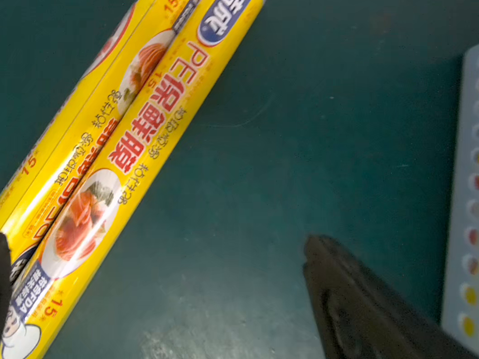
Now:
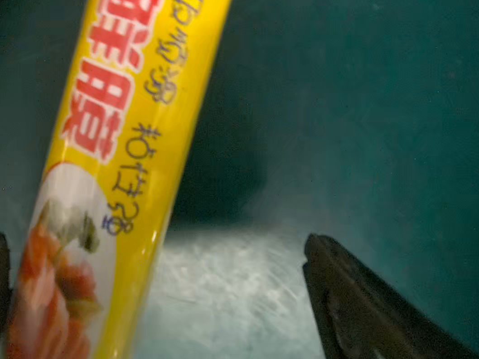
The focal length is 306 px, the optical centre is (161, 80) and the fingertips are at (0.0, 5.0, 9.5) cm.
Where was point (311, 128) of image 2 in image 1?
[291, 182]
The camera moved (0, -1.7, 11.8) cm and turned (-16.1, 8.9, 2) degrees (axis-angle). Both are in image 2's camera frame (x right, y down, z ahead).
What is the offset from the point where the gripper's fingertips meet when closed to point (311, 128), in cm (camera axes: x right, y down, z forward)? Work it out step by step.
In image 1: (291, 182)
Lens distortion: small
With the camera's turn undone = (291, 182) rotated by (16.1, -8.9, -2) degrees = (235, 86)
Disparity in x = 235 - 311 = -76 px
Pixels from centre = 235 - 161 = 74 px
Depth = (focal length * move right - pixels from centre * move ahead) / disparity = (306 * 0 - 74 * 11.8) / (-76) = (0 - 873.2) / (-76) = -873.2 / (-76) = 11.5 cm
Right of the camera = (x - centre x) * depth / focal length = (311 - 161) * 11.5 / 306 = 5.6 cm
Down from the camera = (y - centre y) * depth / focal length = (128 - 80) * 11.5 / 306 = 1.8 cm
Offset = (right, down, depth) - fingertips = (5.6, 1.8, 11.5) - (0.0, 5.0, 9.5) = (5.6, -3.2, 2.0) cm
Is that point where the fingertips would close? no
